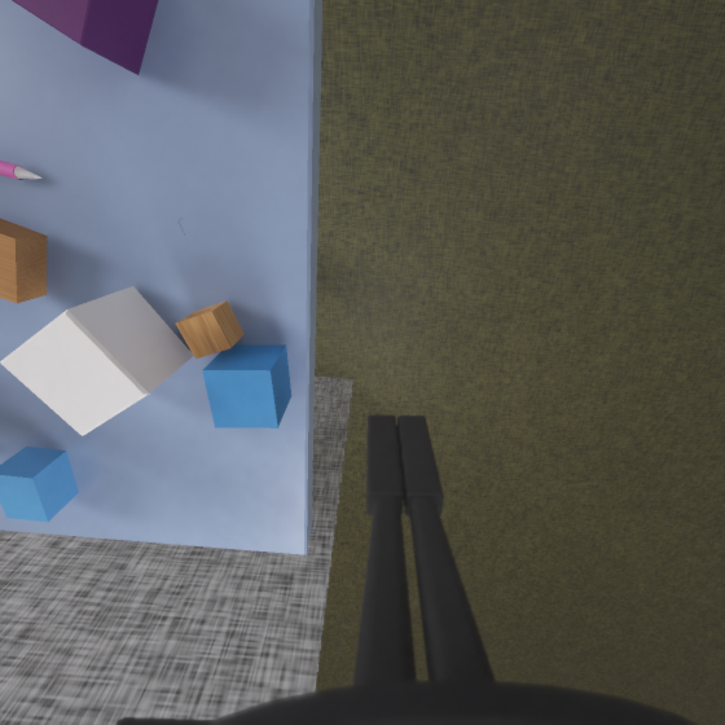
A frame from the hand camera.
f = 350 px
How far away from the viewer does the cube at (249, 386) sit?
20.1 cm
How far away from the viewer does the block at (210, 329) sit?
20.4 cm
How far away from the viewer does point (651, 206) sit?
94.9 cm
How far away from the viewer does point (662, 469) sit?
130.9 cm
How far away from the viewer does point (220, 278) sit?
21.5 cm
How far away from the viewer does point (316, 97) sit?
18.7 cm
